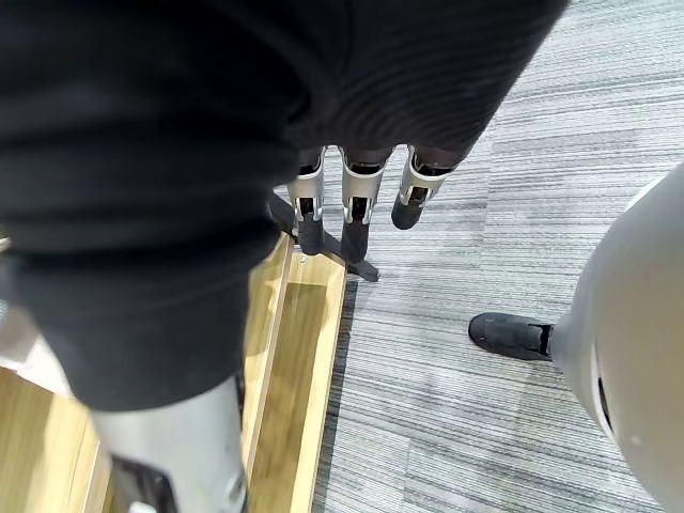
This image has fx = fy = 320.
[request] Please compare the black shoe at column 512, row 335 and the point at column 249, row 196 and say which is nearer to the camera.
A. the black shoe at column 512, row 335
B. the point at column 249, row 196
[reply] B
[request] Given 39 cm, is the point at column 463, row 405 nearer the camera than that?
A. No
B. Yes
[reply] A
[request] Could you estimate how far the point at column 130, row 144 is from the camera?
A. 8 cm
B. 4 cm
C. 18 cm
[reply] B
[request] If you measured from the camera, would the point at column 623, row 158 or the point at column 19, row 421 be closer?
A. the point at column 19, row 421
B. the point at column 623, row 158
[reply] A
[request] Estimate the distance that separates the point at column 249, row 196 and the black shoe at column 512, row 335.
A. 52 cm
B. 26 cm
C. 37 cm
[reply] A
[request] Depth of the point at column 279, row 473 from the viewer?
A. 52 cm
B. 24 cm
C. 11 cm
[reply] A
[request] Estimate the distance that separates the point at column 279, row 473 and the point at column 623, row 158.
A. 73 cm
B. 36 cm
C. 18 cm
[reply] A
